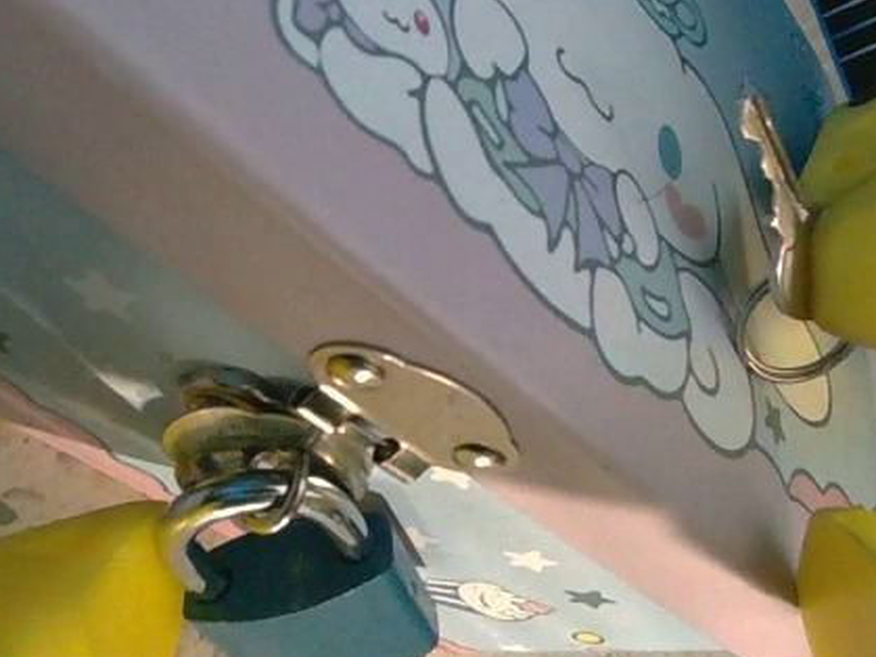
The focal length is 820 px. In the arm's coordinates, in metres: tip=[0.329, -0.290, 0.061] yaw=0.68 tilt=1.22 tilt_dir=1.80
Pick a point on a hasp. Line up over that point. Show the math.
Hasp: pixel (410, 409)
Spot straight below the gripper: (491, 549)
Error right in the picture ≈ -0.028 m
Error up in the picture ≈ 0.005 m
Picture right, in the arm's axes = (cos(yaw), sin(yaw)) = (cos(0.68), sin(0.68)) = (0.778, 0.629)
Picture up, in the arm's axes = (-sin(yaw), cos(yaw)) = (-0.629, 0.778)
Move = error right × picture right + error up × picture up = -0.028 × (0.778, 0.629) + 0.005 × (-0.629, 0.778) = (-0.025, -0.014) m
Target = tip + move = (0.329, -0.290) + (-0.025, -0.014) = (0.304, -0.304) m
Distance to move = √((-0.025)² + (-0.014)²) = 0.029 m
Lined up to begin with (within 0.02 m)? 0.029 ≥ 0.02, so no
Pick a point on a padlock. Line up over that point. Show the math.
Padlock: pixel (310, 595)
Spot straight below the gripper: (491, 549)
Error right in the picture ≈ -0.018 m
Error up in the picture ≈ -0.006 m
Picture right, in the arm's axes = (cos(yaw), sin(yaw)) = (cos(0.68), sin(0.68)) = (0.778, 0.629)
Picture up, in the arm's axes = (-sin(yaw), cos(yaw)) = (-0.629, 0.778)
Move = error right × picture right + error up × picture up = -0.018 × (0.778, 0.629) + (-0.006) × (-0.629, 0.778) = (-0.010, -0.016) m
Target = tip + move = (0.329, -0.290) + (-0.010, -0.016) = (0.319, -0.306) m
Distance to move = √((-0.010)² + (-0.016)²) = 0.019 m
Lined up to begin with (within 0.02 m)? 0.019 < 0.02, so yes
